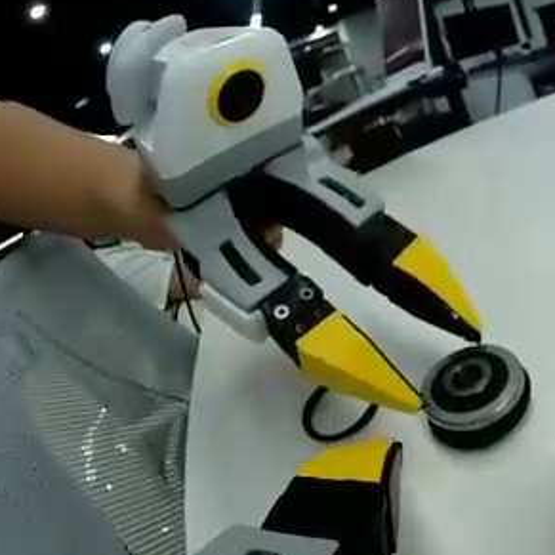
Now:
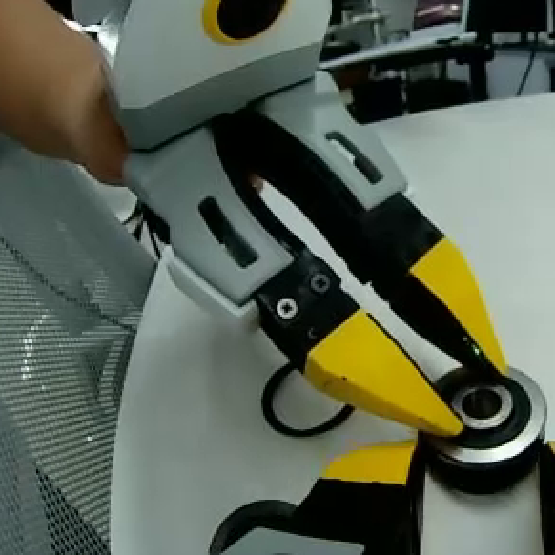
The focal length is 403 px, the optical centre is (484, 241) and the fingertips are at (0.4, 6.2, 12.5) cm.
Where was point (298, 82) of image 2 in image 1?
[290, 147]
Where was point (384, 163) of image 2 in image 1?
[365, 192]
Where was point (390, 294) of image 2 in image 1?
[386, 289]
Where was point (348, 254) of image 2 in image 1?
[349, 266]
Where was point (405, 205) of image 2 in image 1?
[384, 219]
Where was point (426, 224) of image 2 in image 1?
[401, 229]
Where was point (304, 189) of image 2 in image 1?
[310, 225]
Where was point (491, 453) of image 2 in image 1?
[475, 414]
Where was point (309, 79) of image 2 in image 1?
[299, 143]
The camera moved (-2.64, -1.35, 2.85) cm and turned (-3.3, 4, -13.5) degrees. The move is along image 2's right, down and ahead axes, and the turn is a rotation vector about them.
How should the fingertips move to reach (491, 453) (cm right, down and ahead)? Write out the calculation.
Match in image 1: (475, 414)
Lens distortion: large, but it mostly cancels out here
With the camera's turn undone = (475, 414) rotated by (3.3, -4, 13.5) degrees = (411, 379)
Shift in x = 411 - 491 = -80 px
Pixels from centre = 411 - 484 = -73 px
Depth = (focal length * move right - pixels from centre * move ahead) / shift = (403 * (-2.64) - (-73) * 2.85) / (-80) = (-1063.92 - (-208.05)) / (-80) = -855.87 / (-80) = 10.7 cm
Right of the camera: about 0.2 cm
Down from the camera: about 6.2 cm
Offset = (right, down, depth) - fingertips = (0.2, 6.2, 10.7) - (0.4, 6.2, 12.5) = (-0.2, 0.0, -1.8) cm
If I closed now, would that point be between the fingertips? yes
